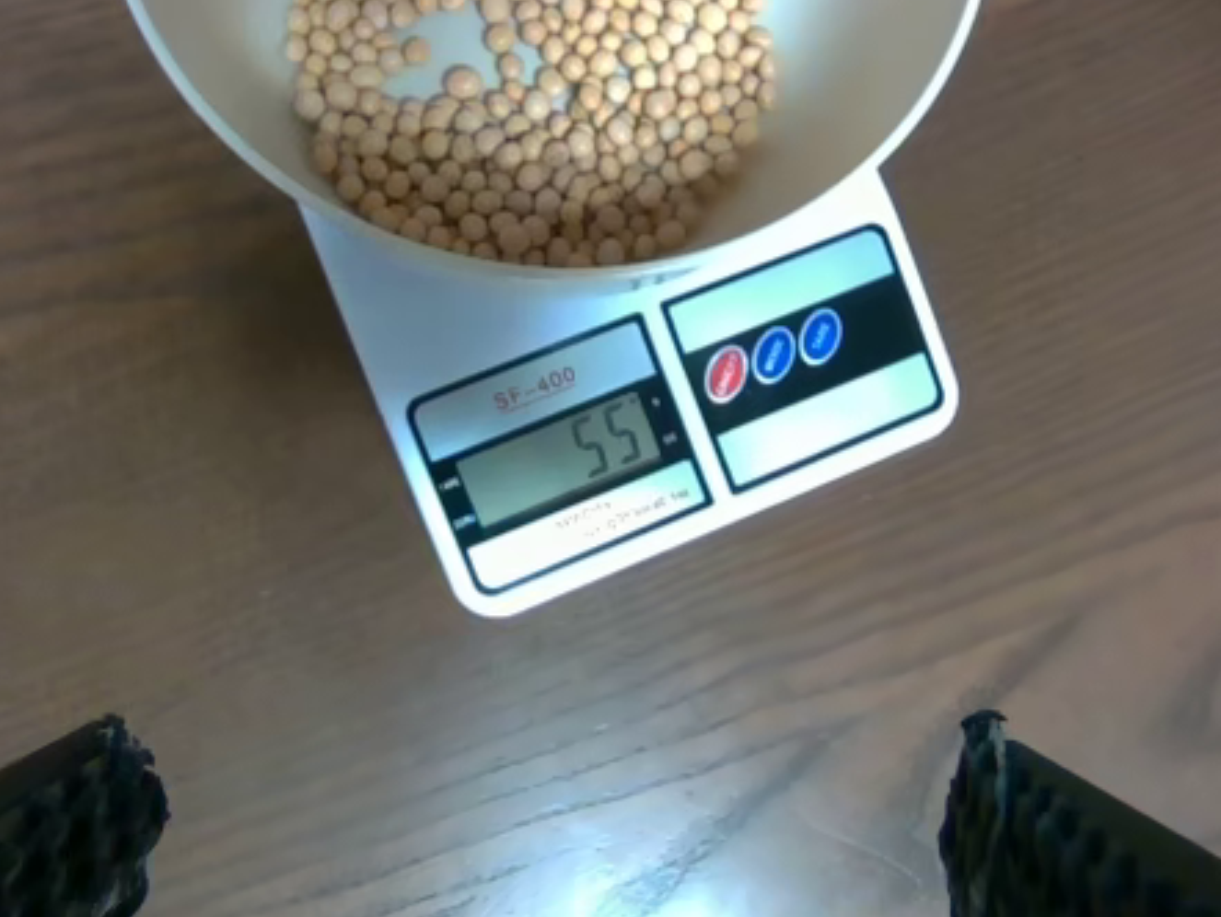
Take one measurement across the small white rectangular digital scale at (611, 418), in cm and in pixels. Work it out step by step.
Real size ~ 15.3 cm
Edge pixels: (387, 423), (899, 222)
Size in pixels = sqrt((899 - 387)**2 + (423 - 222)**2) = 550 px
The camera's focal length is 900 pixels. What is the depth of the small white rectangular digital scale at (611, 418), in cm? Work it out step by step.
Distance from the camera = focal length * real size / size in pixels = 900 * 15.3 / 550 = 25.0 cm
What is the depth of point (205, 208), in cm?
25.8
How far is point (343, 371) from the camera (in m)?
0.258
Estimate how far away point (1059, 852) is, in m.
0.082
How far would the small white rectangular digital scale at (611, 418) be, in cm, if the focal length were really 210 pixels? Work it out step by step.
Distance from the camera = focal length * real size / size in pixels = 210 * 15.3 / 550 = 5.8 cm
